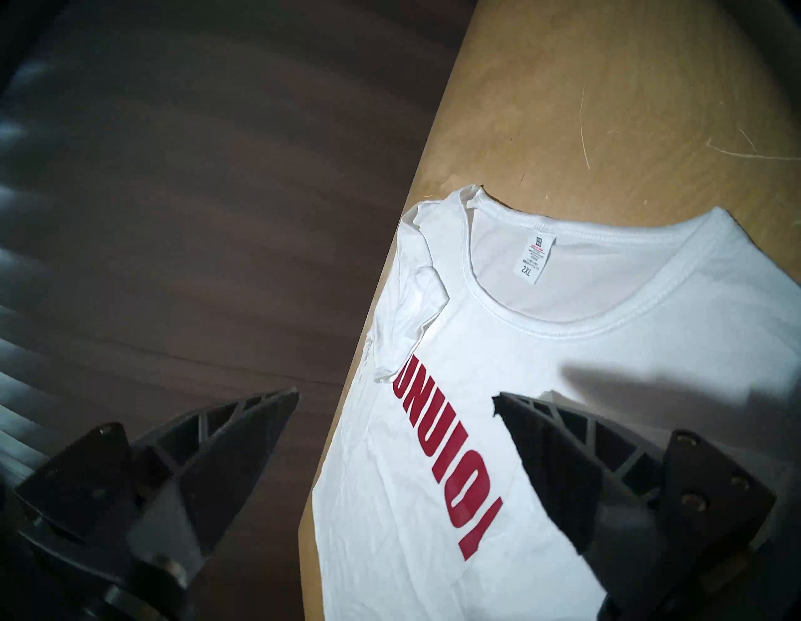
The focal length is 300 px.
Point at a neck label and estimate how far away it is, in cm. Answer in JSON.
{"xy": [534, 259], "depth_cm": 20.4}
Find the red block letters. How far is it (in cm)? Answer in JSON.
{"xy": [437, 443], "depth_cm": 26.3}
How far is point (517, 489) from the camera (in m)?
0.17
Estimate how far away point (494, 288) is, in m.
0.24
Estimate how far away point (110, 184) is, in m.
0.73
